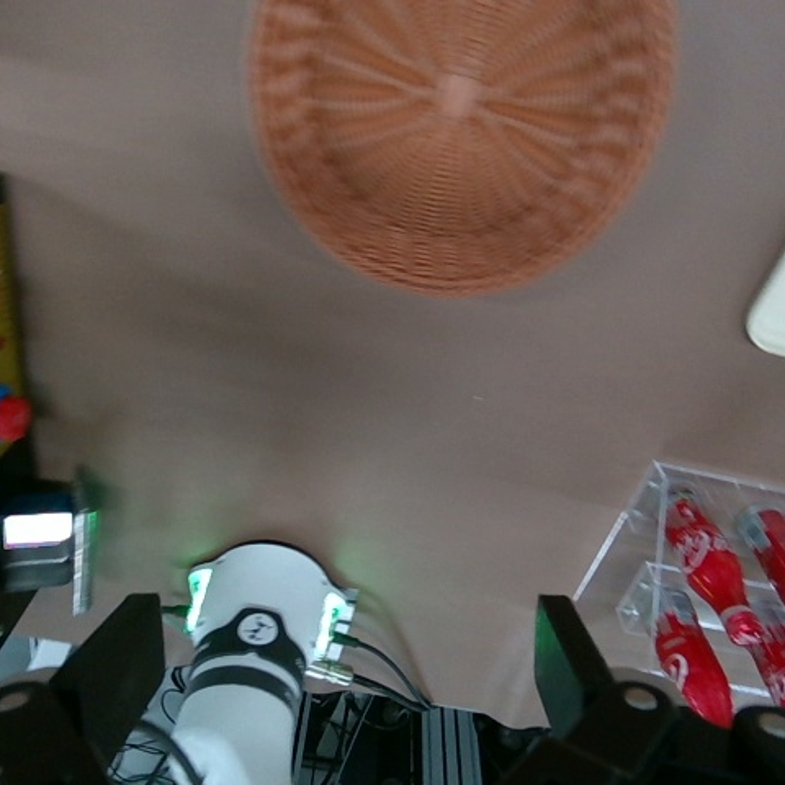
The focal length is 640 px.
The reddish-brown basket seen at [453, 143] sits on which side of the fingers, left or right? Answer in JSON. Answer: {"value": "right"}
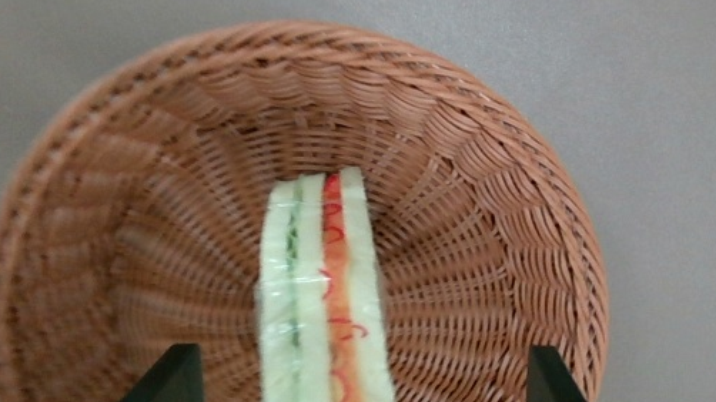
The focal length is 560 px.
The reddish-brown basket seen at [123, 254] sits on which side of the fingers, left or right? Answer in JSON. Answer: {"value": "left"}
